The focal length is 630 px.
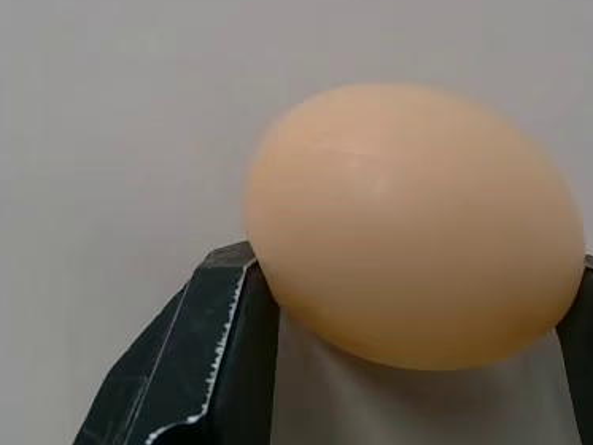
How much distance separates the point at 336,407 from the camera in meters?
0.10

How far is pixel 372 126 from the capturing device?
83 mm

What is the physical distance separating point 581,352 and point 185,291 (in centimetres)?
5.2

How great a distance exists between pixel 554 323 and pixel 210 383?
4.7 cm

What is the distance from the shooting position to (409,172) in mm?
78

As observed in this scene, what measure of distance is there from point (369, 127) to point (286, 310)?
0.089 feet

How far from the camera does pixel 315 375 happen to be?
98mm

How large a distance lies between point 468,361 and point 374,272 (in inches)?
0.76

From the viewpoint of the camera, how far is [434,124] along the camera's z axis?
0.08 m

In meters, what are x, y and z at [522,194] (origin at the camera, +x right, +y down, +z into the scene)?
(0.030, -0.004, 0.080)

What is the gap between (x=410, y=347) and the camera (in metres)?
0.08

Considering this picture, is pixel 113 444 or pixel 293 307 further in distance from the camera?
pixel 293 307

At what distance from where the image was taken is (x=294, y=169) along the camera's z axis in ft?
0.27

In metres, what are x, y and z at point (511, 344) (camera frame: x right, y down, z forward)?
(0.028, 0.016, 0.080)

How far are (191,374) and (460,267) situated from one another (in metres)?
0.03

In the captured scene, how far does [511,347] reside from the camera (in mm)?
81

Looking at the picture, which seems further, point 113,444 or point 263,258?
point 263,258

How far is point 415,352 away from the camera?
0.08 metres

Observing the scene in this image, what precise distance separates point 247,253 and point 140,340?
2.2 cm

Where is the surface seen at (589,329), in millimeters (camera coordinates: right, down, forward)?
(39, 14, 79)
